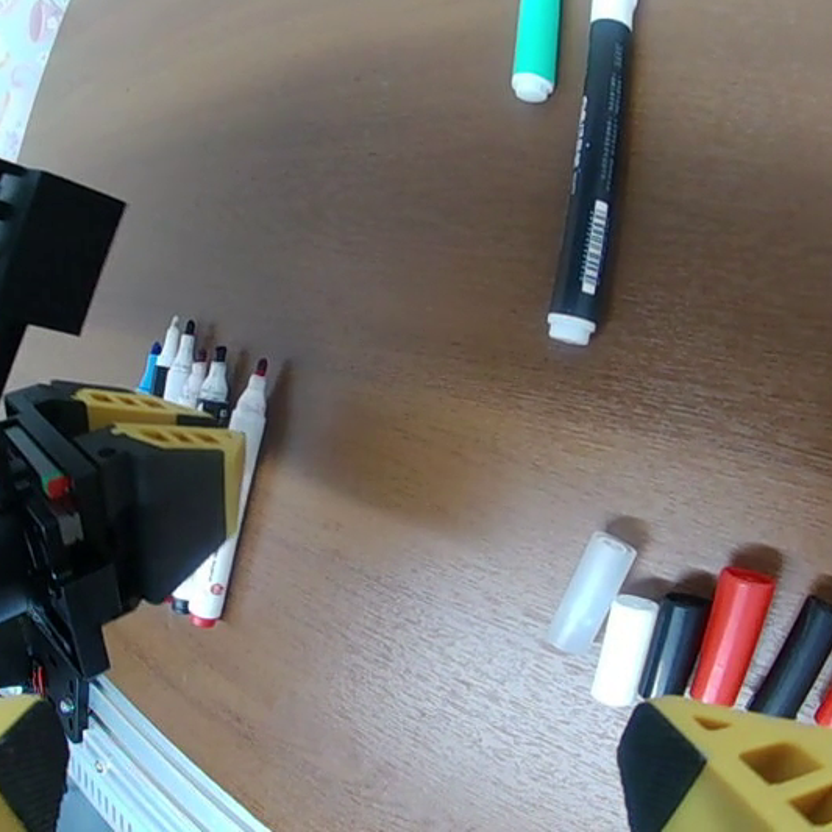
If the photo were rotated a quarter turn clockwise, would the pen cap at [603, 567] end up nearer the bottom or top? bottom
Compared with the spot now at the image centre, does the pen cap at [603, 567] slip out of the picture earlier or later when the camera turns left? earlier
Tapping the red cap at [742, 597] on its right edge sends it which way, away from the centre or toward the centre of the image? toward the centre
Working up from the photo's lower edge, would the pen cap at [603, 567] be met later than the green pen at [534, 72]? no
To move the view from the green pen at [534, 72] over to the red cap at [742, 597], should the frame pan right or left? right
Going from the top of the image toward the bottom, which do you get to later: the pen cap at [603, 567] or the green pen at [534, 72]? the pen cap
